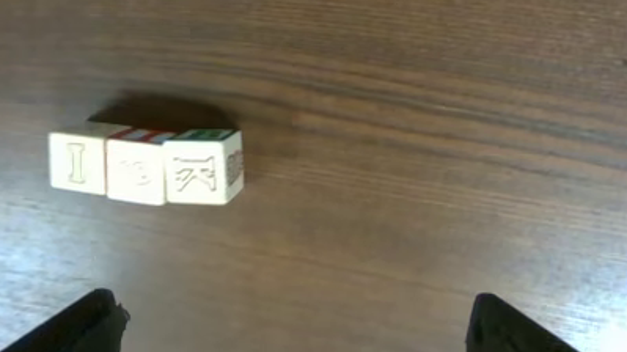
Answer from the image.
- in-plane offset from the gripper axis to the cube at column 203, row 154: 4.1 centimetres left and 3.6 centimetres down
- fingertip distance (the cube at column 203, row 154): 14.8 centimetres
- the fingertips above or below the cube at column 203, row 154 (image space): below
